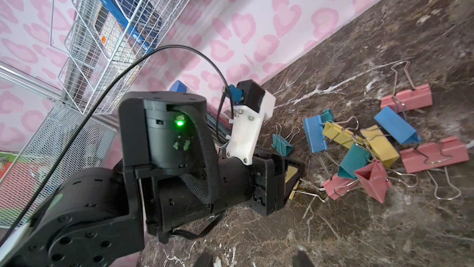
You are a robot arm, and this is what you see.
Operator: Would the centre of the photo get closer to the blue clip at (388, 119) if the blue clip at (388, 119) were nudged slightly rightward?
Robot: No
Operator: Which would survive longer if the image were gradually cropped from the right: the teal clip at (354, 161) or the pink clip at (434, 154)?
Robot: The teal clip
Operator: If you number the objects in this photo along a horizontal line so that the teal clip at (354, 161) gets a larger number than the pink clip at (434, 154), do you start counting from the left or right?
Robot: Right
